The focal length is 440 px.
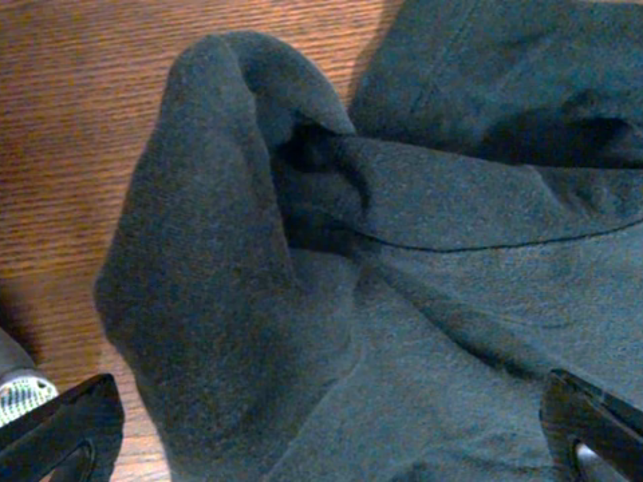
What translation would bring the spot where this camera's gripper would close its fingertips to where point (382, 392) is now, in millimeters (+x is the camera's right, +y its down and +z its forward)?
(19, 18, 51)

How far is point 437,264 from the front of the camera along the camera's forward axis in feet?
0.44

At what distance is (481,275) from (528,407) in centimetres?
5.3

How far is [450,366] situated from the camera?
14.5 centimetres

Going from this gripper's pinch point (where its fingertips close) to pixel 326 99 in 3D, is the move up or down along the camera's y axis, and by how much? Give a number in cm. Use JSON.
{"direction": "up", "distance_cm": 7.7}

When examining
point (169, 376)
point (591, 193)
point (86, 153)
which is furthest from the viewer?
point (86, 153)

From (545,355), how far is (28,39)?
207 millimetres

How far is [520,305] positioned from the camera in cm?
14.0

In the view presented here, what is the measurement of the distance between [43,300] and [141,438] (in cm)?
6.2

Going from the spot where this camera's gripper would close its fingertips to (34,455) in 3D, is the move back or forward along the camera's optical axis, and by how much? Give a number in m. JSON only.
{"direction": "back", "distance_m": 0.025}

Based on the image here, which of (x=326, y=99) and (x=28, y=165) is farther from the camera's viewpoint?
(x=28, y=165)

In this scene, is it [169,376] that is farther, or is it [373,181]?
[373,181]

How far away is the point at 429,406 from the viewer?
14.8cm

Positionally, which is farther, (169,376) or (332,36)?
(332,36)

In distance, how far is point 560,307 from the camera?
14.1 cm

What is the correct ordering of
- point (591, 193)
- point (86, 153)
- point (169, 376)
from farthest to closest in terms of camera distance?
point (86, 153), point (591, 193), point (169, 376)

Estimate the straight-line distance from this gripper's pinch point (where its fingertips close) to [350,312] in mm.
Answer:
44

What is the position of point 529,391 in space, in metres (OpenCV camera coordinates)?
(0.072, 0.052, 0.148)

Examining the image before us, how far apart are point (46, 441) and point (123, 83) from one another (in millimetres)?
118

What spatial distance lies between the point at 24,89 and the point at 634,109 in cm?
20.6

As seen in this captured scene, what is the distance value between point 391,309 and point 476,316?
2.9 cm

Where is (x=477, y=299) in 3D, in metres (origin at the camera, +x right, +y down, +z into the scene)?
(0.051, 0.019, 0.140)

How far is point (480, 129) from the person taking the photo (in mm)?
146

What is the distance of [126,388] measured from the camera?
6.34 inches

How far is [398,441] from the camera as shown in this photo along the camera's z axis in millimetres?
152

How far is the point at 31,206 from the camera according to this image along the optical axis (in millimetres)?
155

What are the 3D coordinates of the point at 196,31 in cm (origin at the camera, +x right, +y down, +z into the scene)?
(-4.2, -7.1, 14.8)
